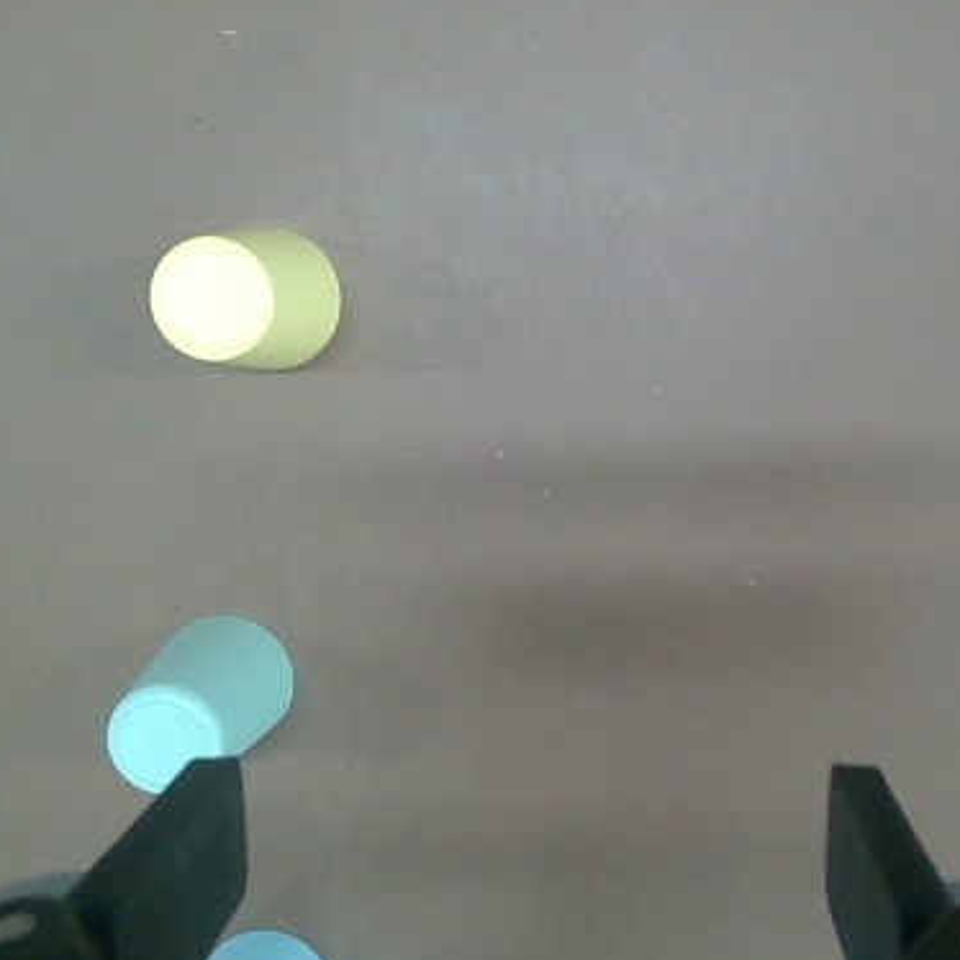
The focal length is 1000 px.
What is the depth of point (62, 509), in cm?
54.5
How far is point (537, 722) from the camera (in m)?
0.561
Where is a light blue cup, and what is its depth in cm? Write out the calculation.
Pixel: (214, 689)
Edges: (127, 779), (270, 635)
Size in the image = sqrt((270 - 127)**2 + (779 - 635)**2) = 203 px
True size ~ 9.8 cm
Depth = focal length * true size / size in the image = 1000 * 9.8 / 203 = 48.3 cm
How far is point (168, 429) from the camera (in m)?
0.540
